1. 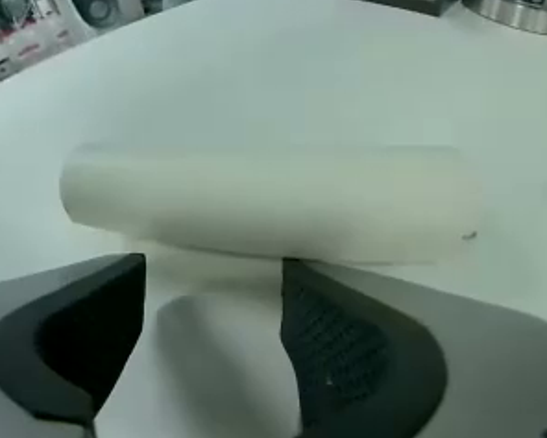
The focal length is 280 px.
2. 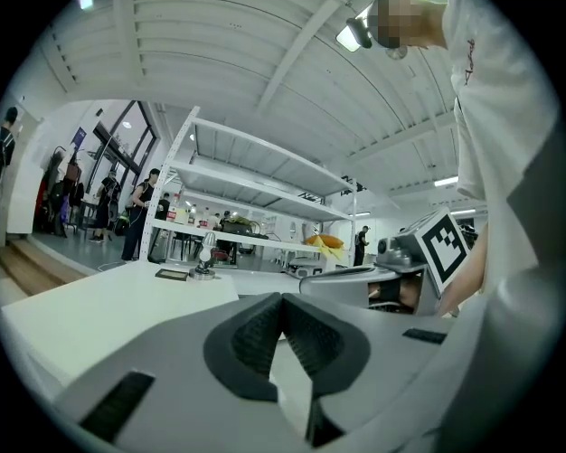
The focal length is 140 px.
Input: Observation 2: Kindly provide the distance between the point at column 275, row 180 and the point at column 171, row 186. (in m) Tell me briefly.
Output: 5.245 metres
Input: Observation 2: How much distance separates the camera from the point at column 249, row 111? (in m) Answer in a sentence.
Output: It's about 1.545 metres away.
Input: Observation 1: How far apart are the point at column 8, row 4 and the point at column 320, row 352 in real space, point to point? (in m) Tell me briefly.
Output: Just about 3.875 metres.
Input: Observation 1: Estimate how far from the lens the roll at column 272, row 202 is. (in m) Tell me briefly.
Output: Approximately 0.101 metres.
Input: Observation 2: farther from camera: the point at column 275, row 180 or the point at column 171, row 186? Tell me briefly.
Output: The point at column 171, row 186, I'd say.
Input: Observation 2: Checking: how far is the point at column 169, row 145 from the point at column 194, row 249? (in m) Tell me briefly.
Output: roughly 5.174 metres
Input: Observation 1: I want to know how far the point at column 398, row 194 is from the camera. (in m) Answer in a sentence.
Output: It's roughly 0.098 metres from the lens.
